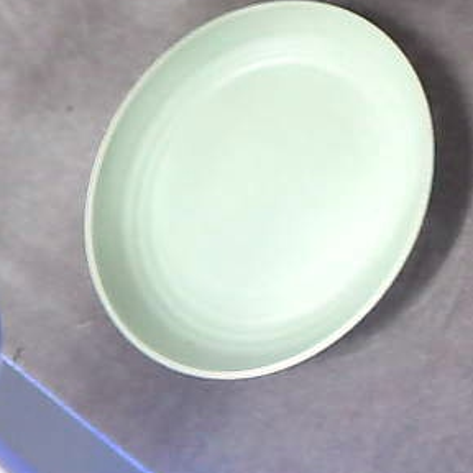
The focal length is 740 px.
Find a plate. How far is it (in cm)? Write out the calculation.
Pixel: (265, 188)
Edges: (150, 359), (367, 22)
Size in pixels = sqrt((367 - 150)^2 + (359 - 22)^2) = 401 px
Physical size ≈ 19.7 cm
Depth = focal length * physical size / size in pixels = 740 * 19.7 / 401 = 36.4 cm
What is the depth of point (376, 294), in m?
0.313
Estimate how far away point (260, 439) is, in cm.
34.9
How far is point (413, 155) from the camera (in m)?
0.334
